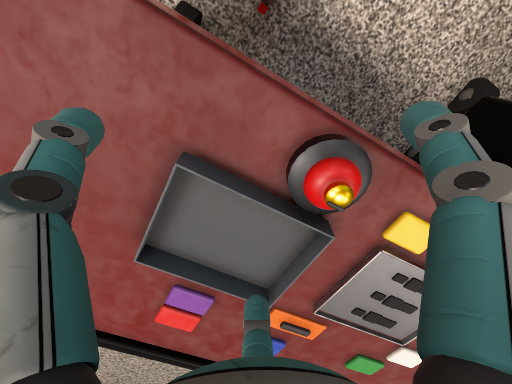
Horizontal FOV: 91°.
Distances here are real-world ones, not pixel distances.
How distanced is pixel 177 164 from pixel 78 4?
0.198 meters

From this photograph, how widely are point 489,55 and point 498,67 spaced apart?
76 millimetres

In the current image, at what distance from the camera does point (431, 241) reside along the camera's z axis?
7.6 centimetres

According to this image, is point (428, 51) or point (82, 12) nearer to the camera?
point (82, 12)

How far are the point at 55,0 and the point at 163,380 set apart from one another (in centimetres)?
310.6

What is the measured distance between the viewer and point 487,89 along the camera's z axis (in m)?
1.008

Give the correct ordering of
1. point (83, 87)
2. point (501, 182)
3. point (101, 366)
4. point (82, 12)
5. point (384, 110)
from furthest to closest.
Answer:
1. point (101, 366)
2. point (384, 110)
3. point (83, 87)
4. point (82, 12)
5. point (501, 182)

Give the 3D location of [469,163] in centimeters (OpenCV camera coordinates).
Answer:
(7.3, -1.0, 8.6)

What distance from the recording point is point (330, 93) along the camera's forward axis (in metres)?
1.123

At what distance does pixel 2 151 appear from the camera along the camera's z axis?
0.356 meters

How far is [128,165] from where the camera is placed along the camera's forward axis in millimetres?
369

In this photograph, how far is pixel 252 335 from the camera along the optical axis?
177mm

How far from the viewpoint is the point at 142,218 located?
0.418 m

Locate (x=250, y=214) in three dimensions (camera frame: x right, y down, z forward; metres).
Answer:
(-0.009, 0.037, 0.411)

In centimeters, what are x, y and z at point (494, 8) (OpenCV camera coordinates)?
(92.6, -71.3, 97.0)

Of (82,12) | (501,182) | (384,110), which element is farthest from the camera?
(384,110)

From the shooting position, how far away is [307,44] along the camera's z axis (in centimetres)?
102.6

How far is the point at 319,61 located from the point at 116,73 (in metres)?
0.961

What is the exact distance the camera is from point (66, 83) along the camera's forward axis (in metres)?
0.312

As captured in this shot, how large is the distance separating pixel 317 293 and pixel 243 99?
1.350 ft

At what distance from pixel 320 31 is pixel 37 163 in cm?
116.3

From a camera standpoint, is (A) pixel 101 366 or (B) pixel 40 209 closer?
(B) pixel 40 209

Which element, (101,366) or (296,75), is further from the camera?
(101,366)
